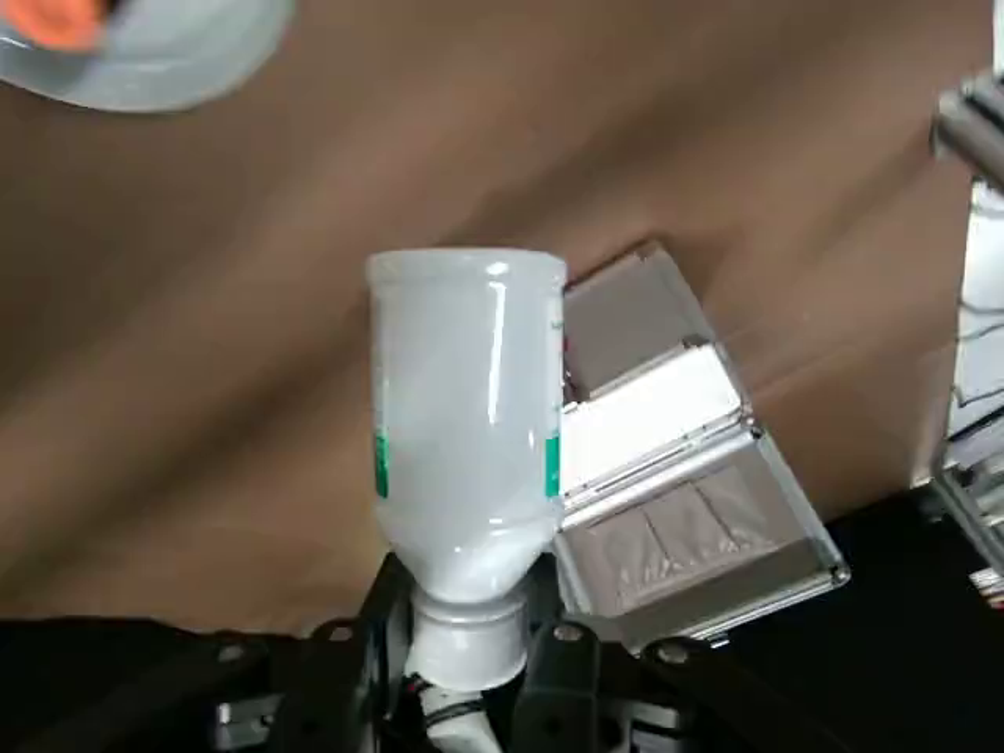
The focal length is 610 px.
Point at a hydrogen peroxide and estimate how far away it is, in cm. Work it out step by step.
Position in the image: (466, 432)
Endpoints: (466, 248), (466, 689)
Size in the image = 689 - 248 = 441 px
Physical size: about 9.7 cm
Depth = focal length * physical size / size in the image = 610 * 9.7 / 441 = 13.4 cm
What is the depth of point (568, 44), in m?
0.366
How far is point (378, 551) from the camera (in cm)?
91.2
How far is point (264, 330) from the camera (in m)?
0.489
